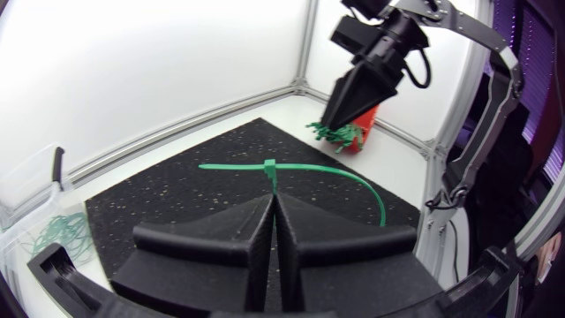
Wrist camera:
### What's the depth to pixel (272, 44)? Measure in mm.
739 millimeters

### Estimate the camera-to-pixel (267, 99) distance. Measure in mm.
825 millimeters

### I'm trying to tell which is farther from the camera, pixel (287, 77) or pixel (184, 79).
pixel (287, 77)

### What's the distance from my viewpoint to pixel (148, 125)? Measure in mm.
506 millimeters

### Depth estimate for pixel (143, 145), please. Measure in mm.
473 millimeters

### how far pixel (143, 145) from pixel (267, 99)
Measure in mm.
524 millimeters

